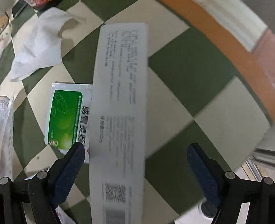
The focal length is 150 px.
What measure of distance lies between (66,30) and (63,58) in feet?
0.16

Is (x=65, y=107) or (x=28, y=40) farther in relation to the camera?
(x=28, y=40)

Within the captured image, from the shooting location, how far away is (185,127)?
143 millimetres

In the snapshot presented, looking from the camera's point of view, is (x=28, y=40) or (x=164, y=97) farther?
(x=28, y=40)

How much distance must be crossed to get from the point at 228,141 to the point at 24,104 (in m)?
0.27

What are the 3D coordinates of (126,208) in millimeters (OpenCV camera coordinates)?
(-11, 100, 132)

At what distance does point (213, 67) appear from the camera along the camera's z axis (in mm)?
146

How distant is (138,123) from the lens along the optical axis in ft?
0.48

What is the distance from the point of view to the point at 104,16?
0.17 m

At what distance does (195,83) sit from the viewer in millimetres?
147

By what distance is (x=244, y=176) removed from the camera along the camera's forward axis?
32.66 inches

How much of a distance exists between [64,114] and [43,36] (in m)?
0.14

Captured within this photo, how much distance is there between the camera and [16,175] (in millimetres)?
161

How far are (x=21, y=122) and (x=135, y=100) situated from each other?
6.65 inches

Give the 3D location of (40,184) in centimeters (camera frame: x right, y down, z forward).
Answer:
(-5.1, 4.0, 6.1)

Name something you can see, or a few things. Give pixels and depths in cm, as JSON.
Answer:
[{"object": "long white box", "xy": [119, 128], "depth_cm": 14.2}]

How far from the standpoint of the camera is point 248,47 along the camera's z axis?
14.4cm

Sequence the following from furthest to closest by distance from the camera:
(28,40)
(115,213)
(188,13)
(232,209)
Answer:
(28,40) > (188,13) > (115,213) > (232,209)
